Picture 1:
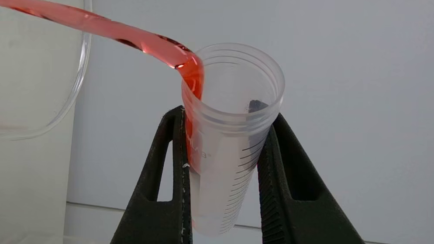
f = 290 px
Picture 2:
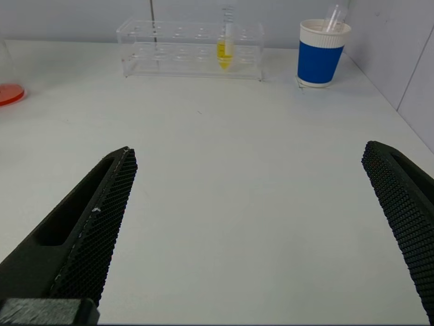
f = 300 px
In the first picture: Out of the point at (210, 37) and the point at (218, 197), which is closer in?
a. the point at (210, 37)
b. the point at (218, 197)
b
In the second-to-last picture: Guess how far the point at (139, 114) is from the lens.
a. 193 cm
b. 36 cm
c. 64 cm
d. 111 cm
b
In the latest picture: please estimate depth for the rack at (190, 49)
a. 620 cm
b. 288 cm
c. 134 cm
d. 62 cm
d
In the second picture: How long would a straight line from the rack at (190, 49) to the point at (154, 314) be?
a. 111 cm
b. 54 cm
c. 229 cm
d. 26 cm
b
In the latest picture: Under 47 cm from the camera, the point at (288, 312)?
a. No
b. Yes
b
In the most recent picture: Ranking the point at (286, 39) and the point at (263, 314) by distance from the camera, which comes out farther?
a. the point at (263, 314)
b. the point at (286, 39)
b
